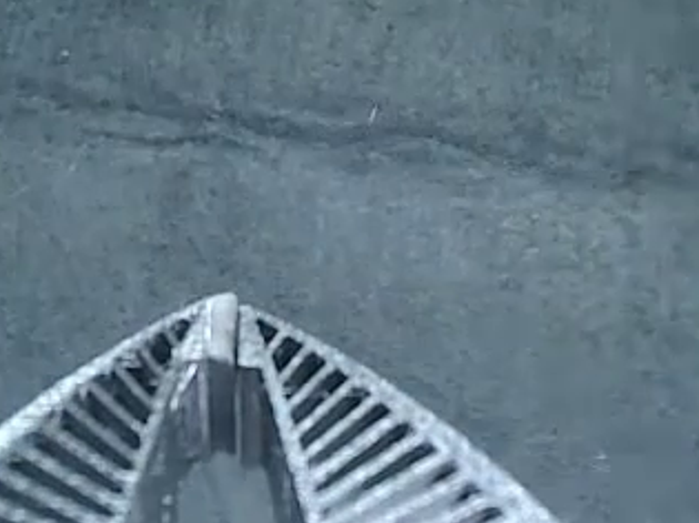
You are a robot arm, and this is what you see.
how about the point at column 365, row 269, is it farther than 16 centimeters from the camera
Yes
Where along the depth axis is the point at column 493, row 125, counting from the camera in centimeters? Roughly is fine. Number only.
26
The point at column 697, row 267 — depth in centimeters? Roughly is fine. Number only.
24
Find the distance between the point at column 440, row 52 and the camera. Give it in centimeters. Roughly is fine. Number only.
26
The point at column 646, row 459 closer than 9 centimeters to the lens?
No
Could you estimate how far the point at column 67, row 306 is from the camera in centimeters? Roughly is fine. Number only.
24
